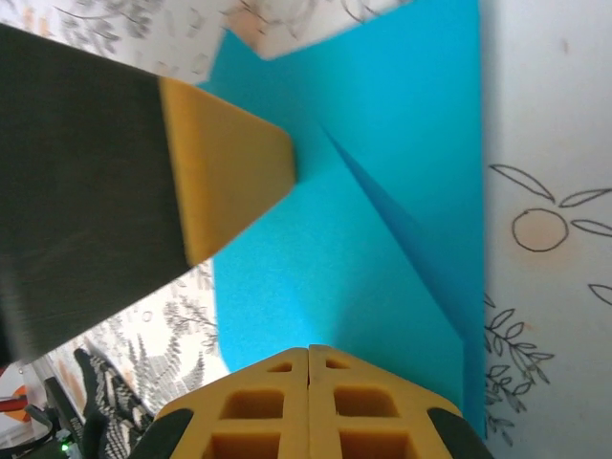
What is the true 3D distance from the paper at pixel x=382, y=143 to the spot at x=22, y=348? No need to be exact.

Roughly 77 mm.

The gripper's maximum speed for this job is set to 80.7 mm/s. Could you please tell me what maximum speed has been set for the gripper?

80.7 mm/s

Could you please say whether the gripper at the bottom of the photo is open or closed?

It is closed.

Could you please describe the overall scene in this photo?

A folded sheet of bright blue paper lies on a white surface decorated with line drawings of leaves and flowers. Yellow gripper parts appear at the bottom, and a blurry black and yellow object reaches in from the left. Some cluttered items, including a black-and-white patterned one, are visible in the lower left corner.

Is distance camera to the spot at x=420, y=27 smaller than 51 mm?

No.

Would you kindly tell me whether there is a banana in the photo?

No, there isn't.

